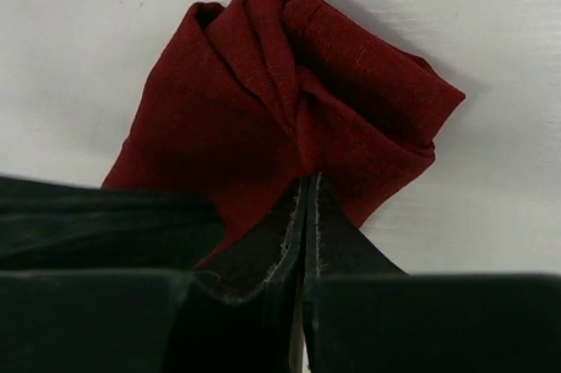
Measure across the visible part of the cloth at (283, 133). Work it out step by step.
Actual size ≈ 9.4 cm
Edges: (160, 58), (387, 197)
Size in the image = √((387 − 160)² + (197 − 58)²) = 266 px
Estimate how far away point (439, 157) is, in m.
0.172
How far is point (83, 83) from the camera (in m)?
0.214
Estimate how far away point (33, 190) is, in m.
0.126
